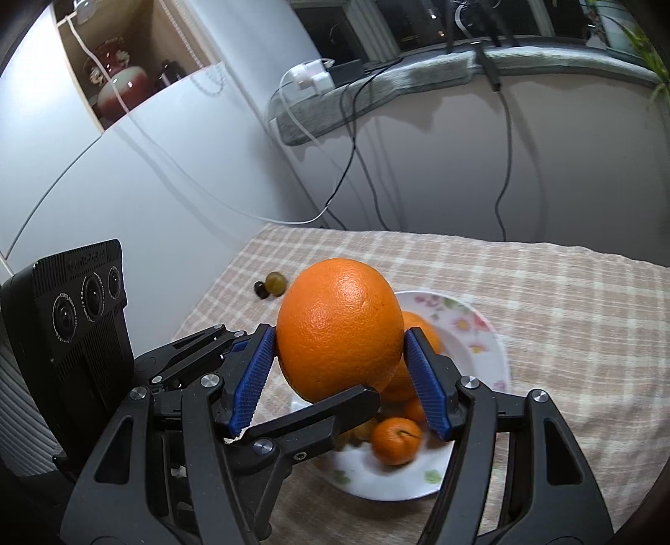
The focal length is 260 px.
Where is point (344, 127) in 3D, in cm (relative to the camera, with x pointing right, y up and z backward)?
(1.5, 26.0, -43.8)

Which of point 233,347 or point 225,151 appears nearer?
point 233,347

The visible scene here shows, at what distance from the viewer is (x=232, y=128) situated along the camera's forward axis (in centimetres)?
48.4

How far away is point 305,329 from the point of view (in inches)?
4.10

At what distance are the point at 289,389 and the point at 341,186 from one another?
1.499 ft

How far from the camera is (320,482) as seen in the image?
0.16m

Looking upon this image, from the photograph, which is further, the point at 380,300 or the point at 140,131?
the point at 140,131

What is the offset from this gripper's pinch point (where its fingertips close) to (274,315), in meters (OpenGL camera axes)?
(-0.089, -0.035, -0.222)

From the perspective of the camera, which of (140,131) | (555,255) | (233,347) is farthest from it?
(140,131)

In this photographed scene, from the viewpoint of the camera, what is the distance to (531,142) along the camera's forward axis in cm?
26.0

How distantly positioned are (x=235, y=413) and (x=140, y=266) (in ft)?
1.55

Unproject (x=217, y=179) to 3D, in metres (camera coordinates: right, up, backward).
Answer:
(-0.254, 0.181, -0.485)

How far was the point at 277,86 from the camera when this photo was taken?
0.53 meters

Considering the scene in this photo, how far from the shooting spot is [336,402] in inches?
3.37

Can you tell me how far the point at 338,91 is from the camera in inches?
14.86

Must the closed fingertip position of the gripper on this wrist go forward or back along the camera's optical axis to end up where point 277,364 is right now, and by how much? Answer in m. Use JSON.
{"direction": "forward", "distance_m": 0.155}

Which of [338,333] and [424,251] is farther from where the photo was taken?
[424,251]

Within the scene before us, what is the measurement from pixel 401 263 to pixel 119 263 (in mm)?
287

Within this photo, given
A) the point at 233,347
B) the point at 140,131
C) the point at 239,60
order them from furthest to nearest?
the point at 239,60
the point at 140,131
the point at 233,347

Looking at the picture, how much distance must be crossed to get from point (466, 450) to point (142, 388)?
0.336 feet

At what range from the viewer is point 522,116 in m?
0.24

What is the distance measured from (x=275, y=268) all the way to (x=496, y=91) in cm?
43.0

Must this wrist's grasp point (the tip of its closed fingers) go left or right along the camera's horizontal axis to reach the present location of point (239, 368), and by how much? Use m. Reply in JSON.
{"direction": "left", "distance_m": 0.037}

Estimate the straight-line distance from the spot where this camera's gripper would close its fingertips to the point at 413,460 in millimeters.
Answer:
120

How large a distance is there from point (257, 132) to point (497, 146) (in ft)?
1.65

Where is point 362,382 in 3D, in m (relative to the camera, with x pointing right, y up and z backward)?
(0.011, -0.050, -0.101)

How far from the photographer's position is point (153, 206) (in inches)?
15.45
